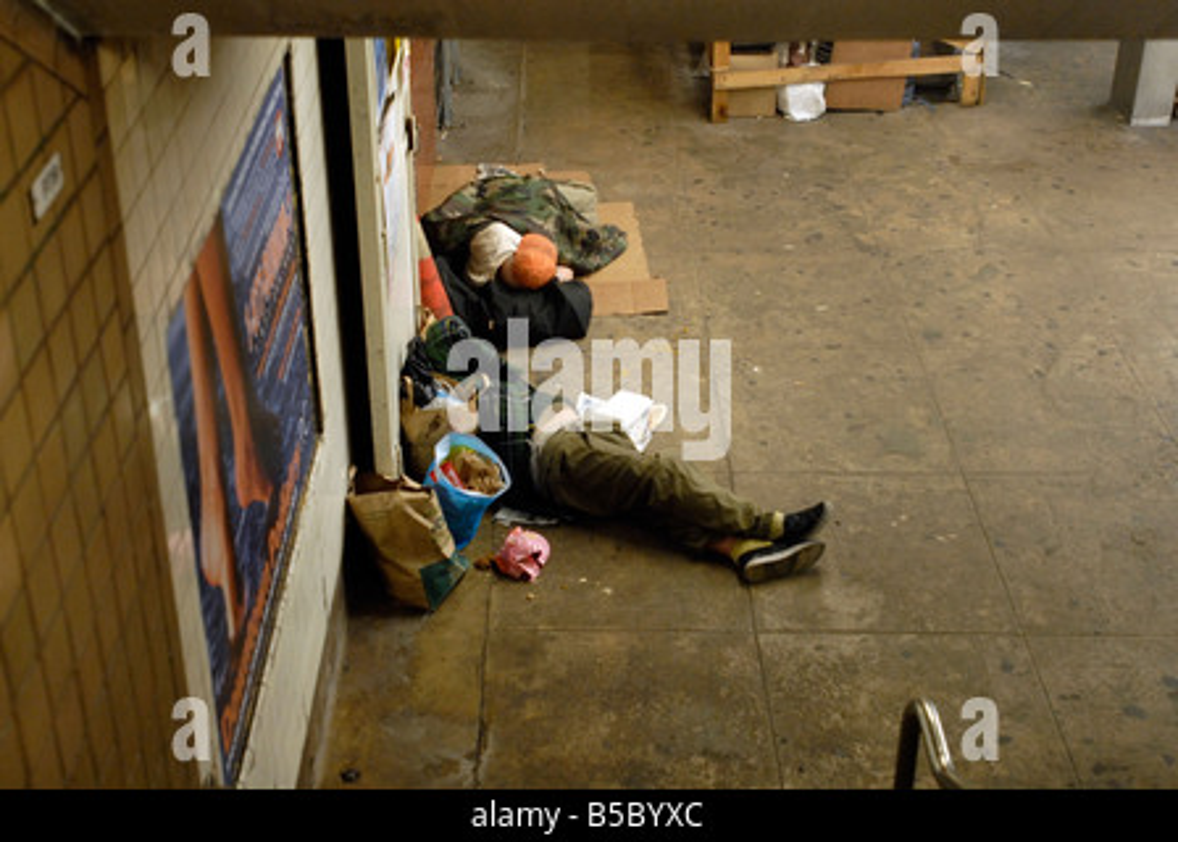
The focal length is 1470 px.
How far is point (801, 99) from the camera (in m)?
10.156
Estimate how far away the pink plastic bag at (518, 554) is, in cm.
569.1
